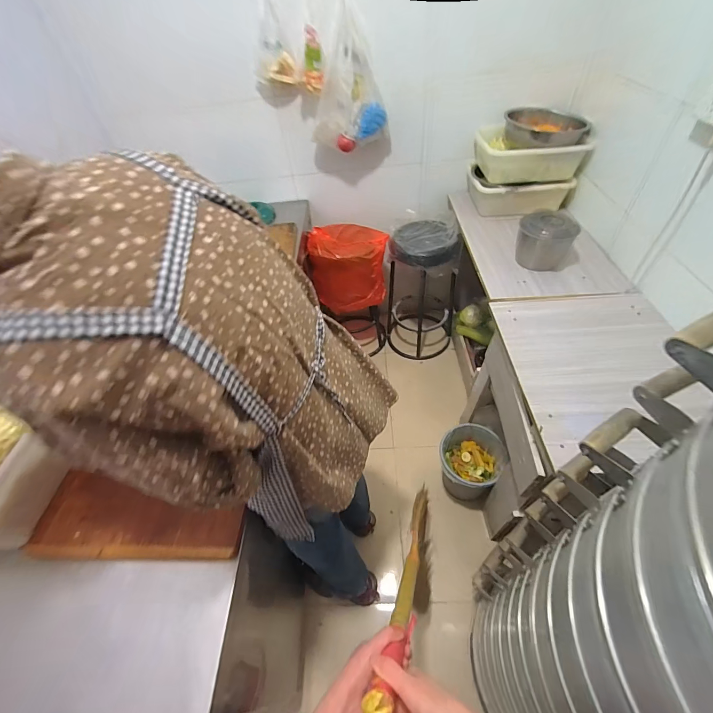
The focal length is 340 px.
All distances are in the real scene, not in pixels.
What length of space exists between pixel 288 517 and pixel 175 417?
1.484 ft

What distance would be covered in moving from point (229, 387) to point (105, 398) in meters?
0.121

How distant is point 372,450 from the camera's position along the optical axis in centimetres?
159.6

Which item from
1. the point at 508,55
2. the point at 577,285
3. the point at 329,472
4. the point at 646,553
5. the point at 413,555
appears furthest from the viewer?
the point at 508,55

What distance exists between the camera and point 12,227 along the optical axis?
0.301 metres

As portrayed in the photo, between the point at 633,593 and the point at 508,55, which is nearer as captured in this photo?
the point at 633,593

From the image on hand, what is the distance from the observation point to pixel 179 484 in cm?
43.6

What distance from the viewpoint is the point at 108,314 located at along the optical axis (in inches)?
12.83

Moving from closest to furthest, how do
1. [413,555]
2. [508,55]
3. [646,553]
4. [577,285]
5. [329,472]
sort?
[646,553]
[329,472]
[413,555]
[577,285]
[508,55]

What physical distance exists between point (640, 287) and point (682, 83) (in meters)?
0.588

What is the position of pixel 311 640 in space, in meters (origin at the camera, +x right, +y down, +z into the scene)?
(-0.159, 1.003, 1.195)

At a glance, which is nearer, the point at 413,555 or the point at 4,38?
the point at 413,555

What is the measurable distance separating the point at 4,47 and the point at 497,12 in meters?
1.797

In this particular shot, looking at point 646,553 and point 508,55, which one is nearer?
point 646,553

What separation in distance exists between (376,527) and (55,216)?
1.445 meters

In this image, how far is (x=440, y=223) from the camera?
1.679m

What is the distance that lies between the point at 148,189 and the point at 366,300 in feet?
4.572

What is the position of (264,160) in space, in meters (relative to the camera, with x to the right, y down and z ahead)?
(-0.452, -0.960, 1.662)

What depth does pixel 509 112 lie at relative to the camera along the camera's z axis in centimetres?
140.4

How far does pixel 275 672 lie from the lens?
1.117 meters

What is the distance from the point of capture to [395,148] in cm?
155.8

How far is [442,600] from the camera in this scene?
1.253 metres

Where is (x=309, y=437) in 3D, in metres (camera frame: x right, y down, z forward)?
(-0.082, 0.141, 0.592)
